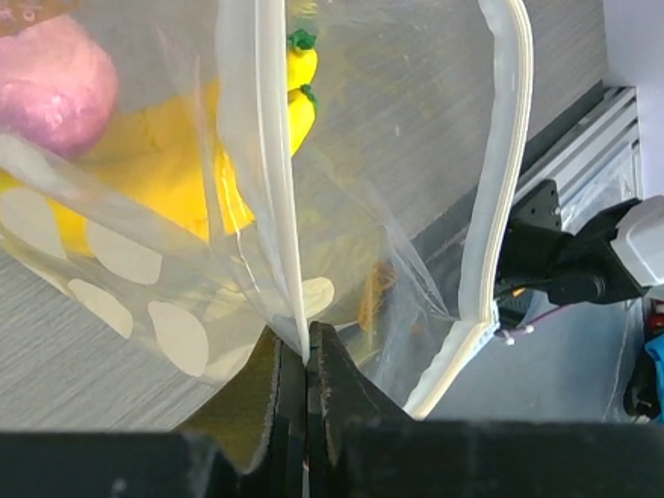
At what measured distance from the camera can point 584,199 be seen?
714 mm

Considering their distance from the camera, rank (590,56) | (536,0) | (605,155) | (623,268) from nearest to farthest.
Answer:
(623,268) < (536,0) < (590,56) < (605,155)

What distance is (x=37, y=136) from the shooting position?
0.764ft

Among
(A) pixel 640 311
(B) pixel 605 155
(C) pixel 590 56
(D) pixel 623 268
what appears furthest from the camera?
(A) pixel 640 311

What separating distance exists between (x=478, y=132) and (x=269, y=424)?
0.516 metres

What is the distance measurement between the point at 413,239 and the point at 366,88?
14.3cm

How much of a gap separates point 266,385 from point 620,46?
0.764 meters

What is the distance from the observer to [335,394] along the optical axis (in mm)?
93

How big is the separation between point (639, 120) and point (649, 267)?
0.375m

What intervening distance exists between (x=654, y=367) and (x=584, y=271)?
50.8 centimetres

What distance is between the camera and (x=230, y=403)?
90 mm

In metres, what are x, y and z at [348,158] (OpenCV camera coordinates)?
(0.013, -0.069, 0.458)

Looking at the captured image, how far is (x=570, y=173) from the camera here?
0.685 metres

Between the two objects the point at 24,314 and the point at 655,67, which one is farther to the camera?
the point at 655,67

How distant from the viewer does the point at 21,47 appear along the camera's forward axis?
24.3 centimetres

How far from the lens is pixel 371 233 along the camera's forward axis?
487 mm

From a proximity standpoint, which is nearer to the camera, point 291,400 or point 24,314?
point 291,400

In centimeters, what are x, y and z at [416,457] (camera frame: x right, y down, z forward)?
(0.5, 1.2, 3.3)

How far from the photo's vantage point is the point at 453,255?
0.569 meters

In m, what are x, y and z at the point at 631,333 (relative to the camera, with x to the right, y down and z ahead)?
(0.449, 0.127, 0.896)

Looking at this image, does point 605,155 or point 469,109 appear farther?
point 605,155

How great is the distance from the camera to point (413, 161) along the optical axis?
506 mm

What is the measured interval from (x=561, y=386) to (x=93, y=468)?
823mm
